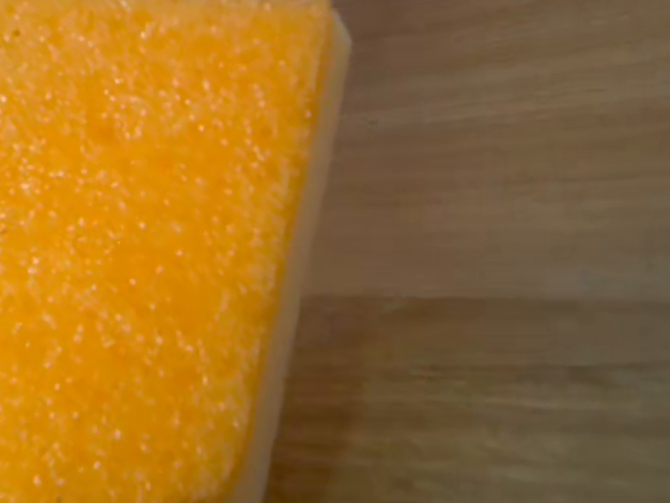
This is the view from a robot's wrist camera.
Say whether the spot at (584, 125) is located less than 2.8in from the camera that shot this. no
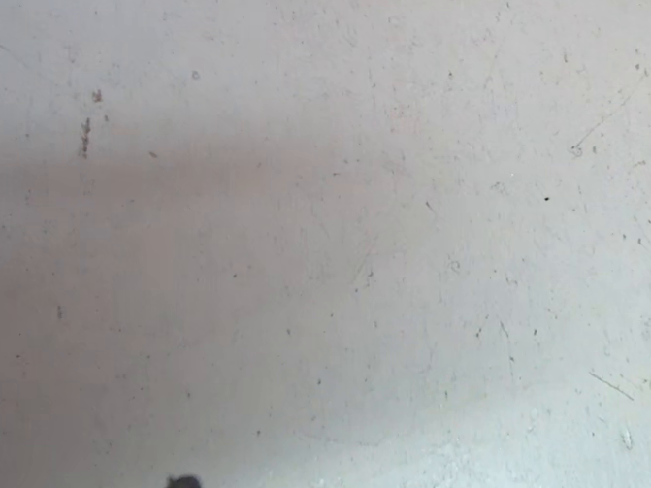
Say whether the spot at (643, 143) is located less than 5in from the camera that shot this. no
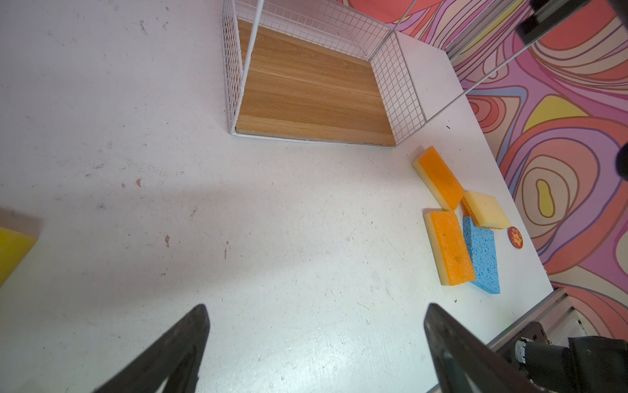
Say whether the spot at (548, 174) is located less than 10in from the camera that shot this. no
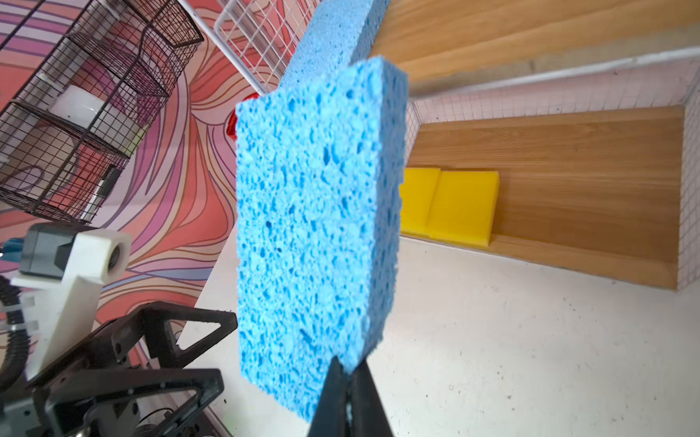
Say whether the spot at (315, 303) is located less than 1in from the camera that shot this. no
